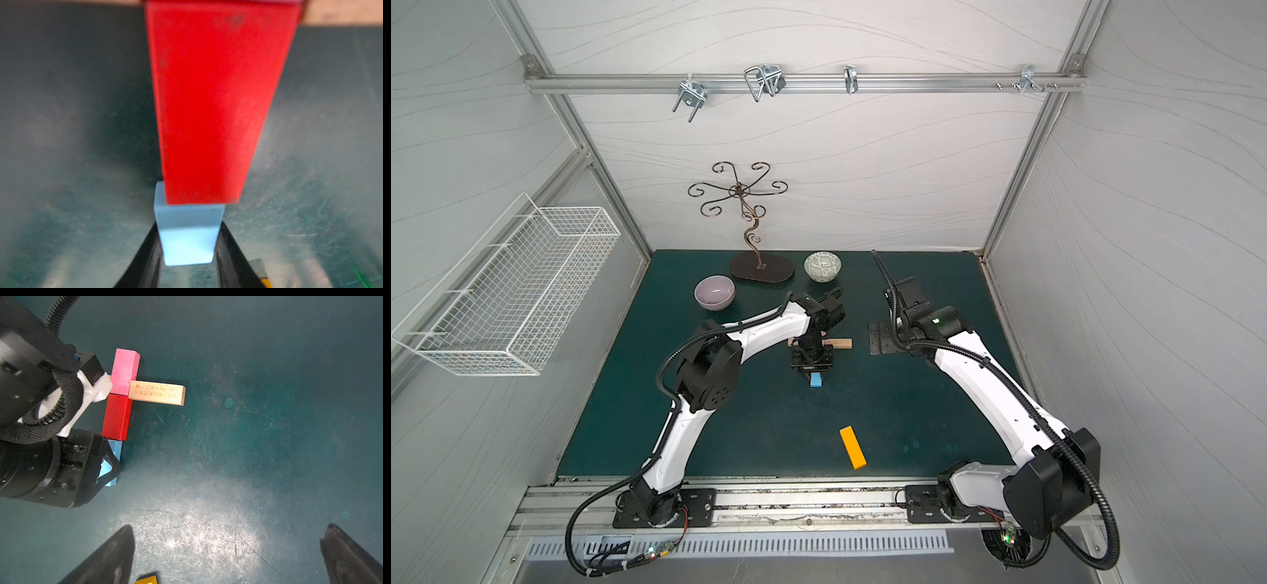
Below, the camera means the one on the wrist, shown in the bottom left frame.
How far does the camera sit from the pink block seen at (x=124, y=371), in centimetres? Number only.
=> 29.7
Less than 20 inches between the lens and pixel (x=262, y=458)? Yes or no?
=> yes
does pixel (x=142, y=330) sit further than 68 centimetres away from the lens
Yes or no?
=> no
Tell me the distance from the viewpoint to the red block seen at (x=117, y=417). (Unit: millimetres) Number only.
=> 301
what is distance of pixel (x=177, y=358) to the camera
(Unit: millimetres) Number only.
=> 297
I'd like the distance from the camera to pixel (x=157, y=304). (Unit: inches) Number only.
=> 12.1
